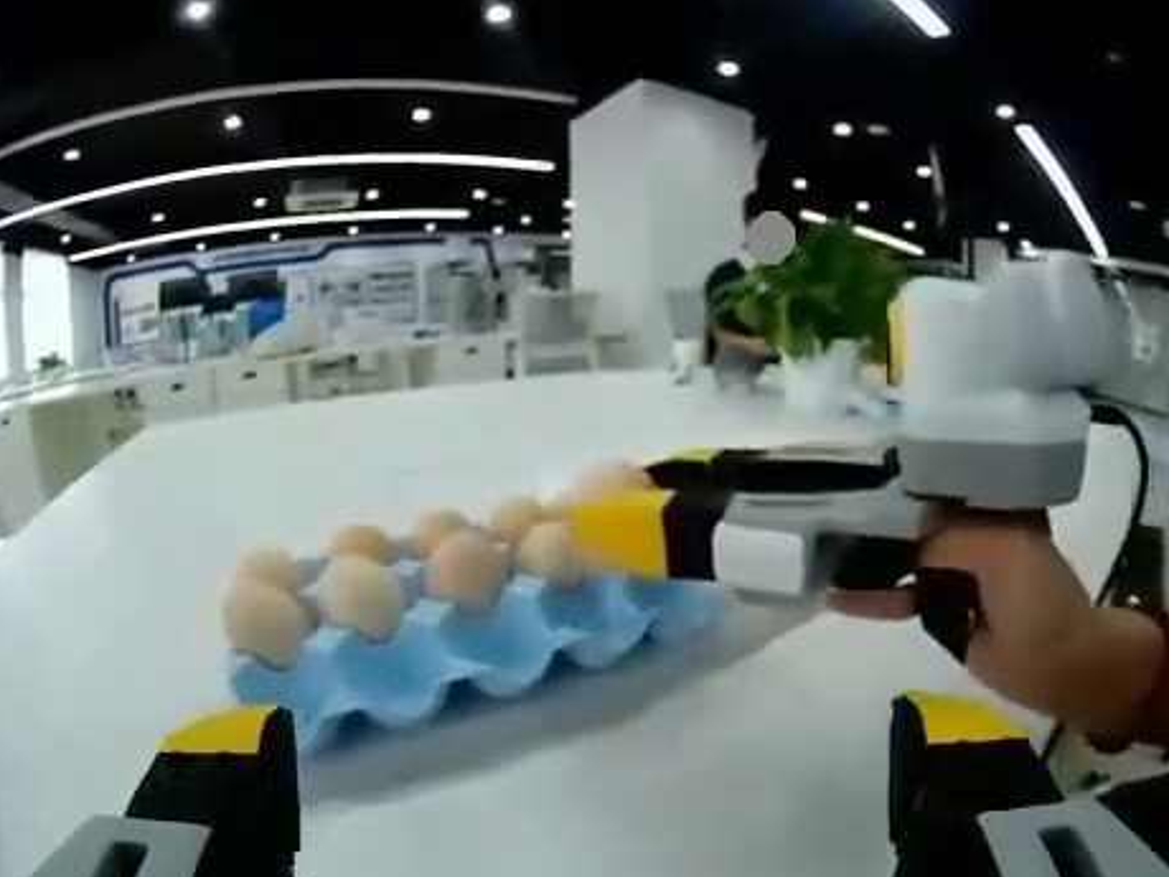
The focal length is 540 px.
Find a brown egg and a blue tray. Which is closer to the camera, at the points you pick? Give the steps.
Brown egg: pixel (468, 570), depth: about 24.3 cm
Blue tray: pixel (349, 679), depth: about 19.2 cm
Comparison: 19.2 < 24.3
Answer: blue tray
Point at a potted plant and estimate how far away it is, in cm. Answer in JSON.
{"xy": [819, 303], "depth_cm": 79.0}
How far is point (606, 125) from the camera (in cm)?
354.9
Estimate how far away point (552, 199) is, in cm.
552.3
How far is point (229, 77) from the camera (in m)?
2.412
